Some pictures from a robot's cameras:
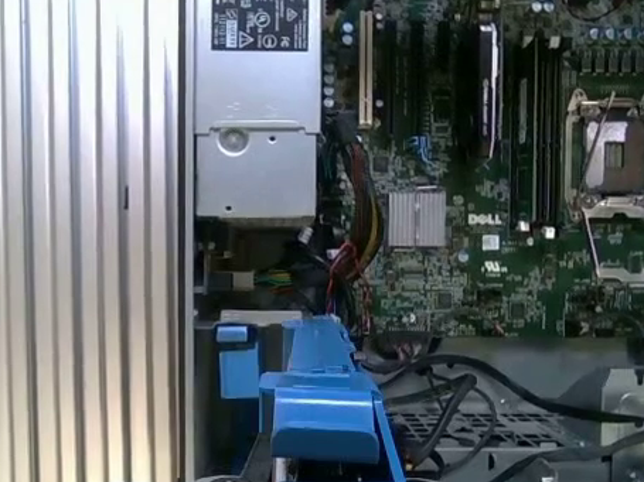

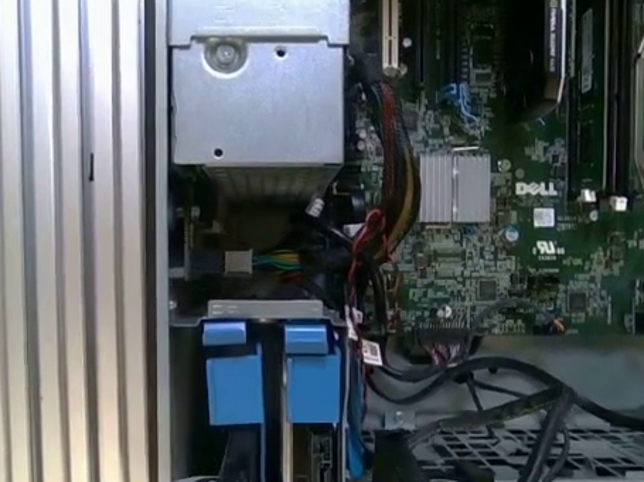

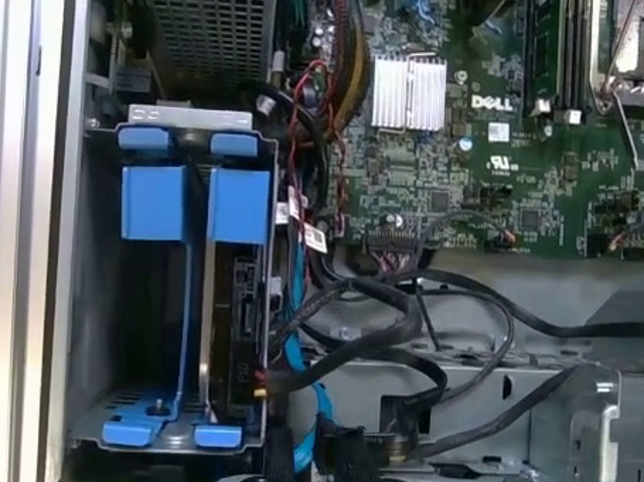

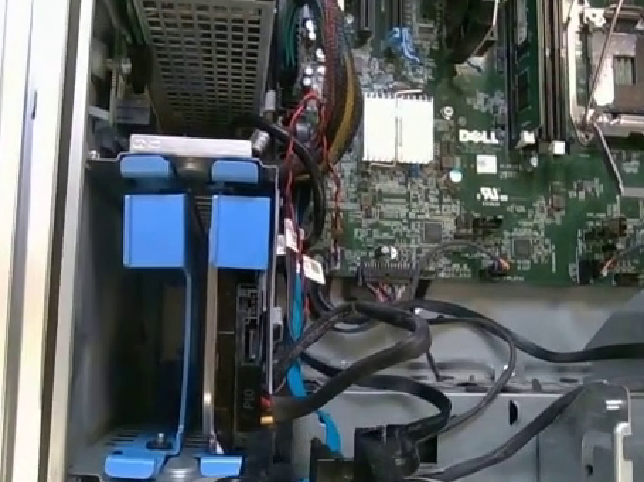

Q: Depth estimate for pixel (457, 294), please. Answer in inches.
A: 14.4
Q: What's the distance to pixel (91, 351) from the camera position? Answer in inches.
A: 8.4
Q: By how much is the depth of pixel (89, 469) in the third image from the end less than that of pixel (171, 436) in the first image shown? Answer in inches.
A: 3.6
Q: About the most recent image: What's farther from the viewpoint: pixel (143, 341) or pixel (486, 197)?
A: pixel (486, 197)
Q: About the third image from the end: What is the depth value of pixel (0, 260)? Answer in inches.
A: 13.4
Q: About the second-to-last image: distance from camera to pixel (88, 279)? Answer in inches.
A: 8.2
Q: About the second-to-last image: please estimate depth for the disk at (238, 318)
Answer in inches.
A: 7.9
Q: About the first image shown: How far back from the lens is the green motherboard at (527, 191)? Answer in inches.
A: 17.1
